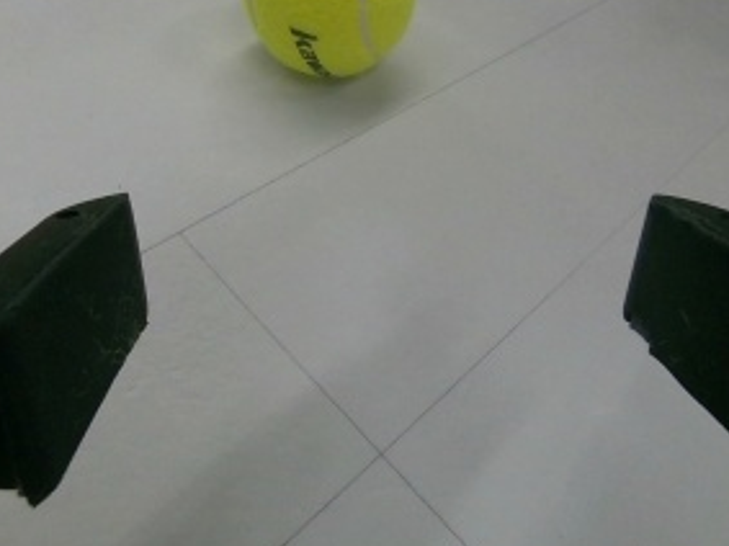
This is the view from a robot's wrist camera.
Looking at this photo, what's the depth of the surface at (320, 55)?
A. 9cm
B. 20cm
C. 4cm
D. 45cm
Answer: B
From the camera, how far is the surface at (691, 235)?
A. 1cm
B. 8cm
C. 4cm
D. 2cm
Answer: B
What depth would a depth sensor at the camera report for the surface at (361, 96)?
A. 13cm
B. 41cm
C. 23cm
Answer: C
Tell me: the surface at (547, 186) or the surface at (294, 531), which is nearer the camera?
A. the surface at (294, 531)
B. the surface at (547, 186)
Answer: A
Distance between the surface at (99, 63) and the surface at (547, 186) please
A. 18cm
B. 27cm
Answer: A
Estimate how far from the lens the surface at (99, 63) is.
A. 22cm
B. 33cm
Answer: A
